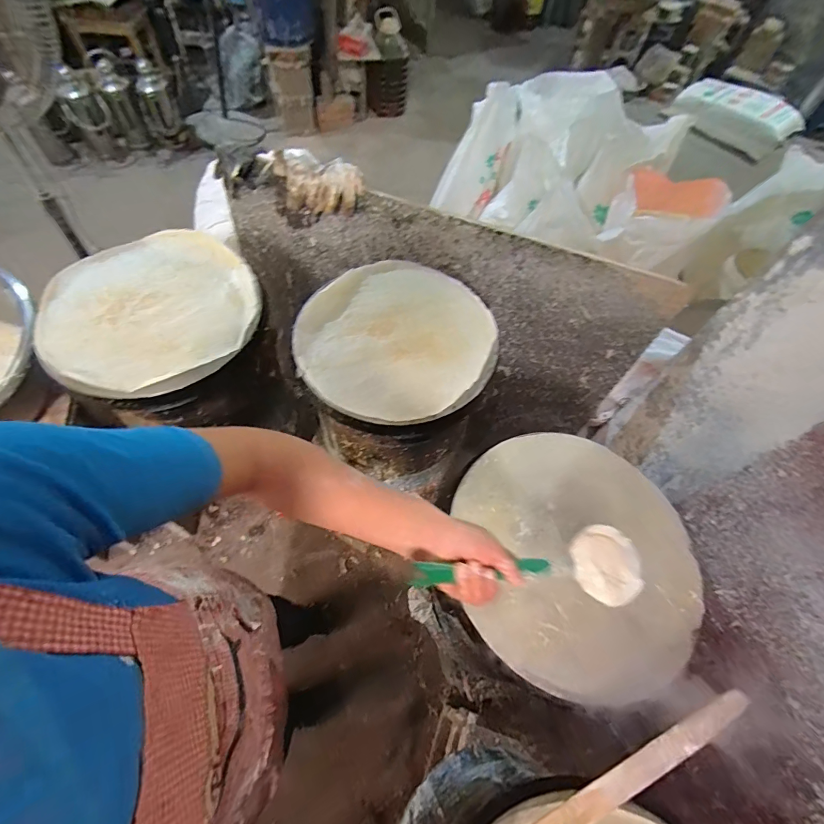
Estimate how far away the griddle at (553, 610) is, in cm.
60.3
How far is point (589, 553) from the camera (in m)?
0.434
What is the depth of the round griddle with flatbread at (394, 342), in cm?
77.4
